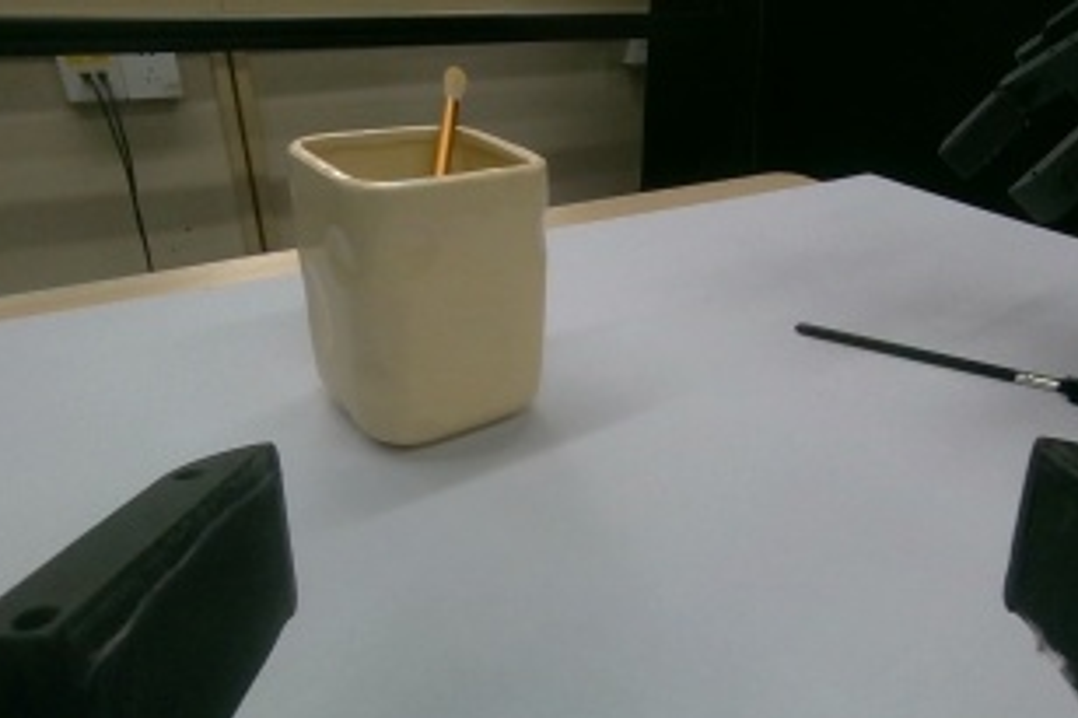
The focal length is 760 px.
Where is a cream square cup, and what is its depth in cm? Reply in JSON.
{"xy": [421, 250], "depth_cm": 26.5}
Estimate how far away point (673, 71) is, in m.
1.427
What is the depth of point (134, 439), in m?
0.311
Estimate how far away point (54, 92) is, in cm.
117.6
